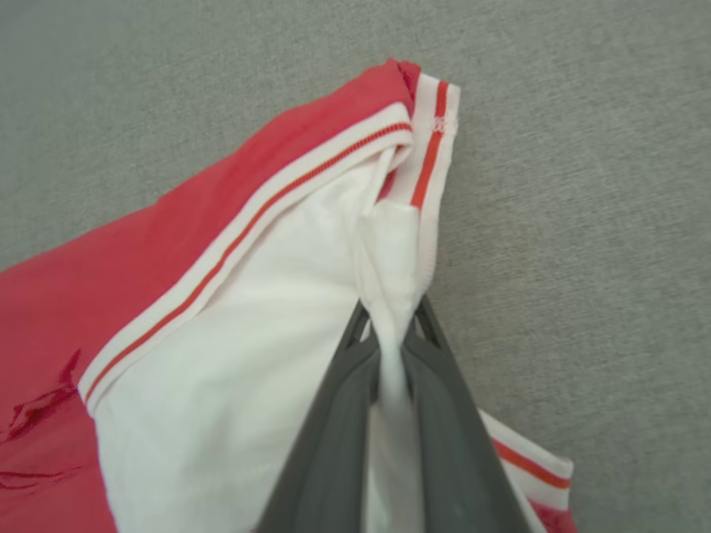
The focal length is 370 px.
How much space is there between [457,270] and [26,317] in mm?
211

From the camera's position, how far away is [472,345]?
0.422 feet

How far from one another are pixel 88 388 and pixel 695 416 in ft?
0.76

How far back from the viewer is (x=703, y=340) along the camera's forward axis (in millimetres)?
110

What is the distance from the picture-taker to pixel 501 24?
5.90 inches

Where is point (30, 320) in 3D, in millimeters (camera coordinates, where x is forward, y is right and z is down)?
(186, -161, 27)

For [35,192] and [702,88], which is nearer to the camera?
[702,88]

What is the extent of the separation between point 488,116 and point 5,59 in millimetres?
322

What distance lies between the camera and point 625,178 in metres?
0.12

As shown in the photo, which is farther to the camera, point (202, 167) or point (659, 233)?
point (202, 167)

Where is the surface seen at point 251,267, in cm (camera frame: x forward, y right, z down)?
(14.6, -4.1, 0.1)

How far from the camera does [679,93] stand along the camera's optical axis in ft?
0.41

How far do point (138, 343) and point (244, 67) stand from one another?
0.451ft

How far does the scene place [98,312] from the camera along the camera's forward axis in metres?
0.17

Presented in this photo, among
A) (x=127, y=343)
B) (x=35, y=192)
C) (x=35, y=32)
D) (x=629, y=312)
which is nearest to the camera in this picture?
(x=629, y=312)

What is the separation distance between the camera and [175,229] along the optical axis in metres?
0.17

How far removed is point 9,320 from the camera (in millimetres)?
190
